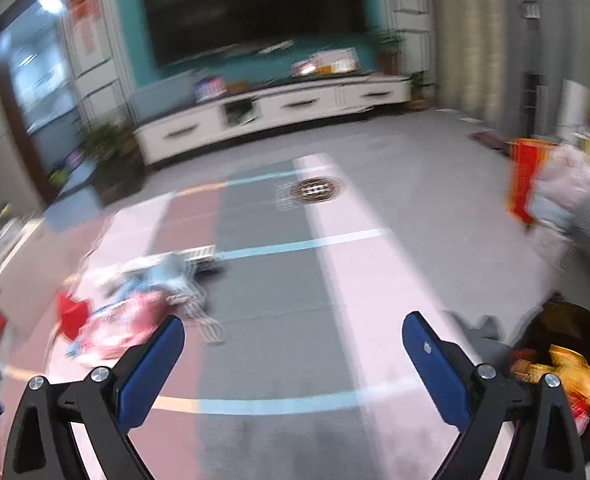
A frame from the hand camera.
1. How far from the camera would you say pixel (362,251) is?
33.9 cm
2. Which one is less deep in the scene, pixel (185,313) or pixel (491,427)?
Pixel (491,427)
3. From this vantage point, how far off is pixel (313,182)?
48.1 cm
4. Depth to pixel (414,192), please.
113.2 cm
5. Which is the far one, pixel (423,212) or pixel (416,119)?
Pixel (416,119)
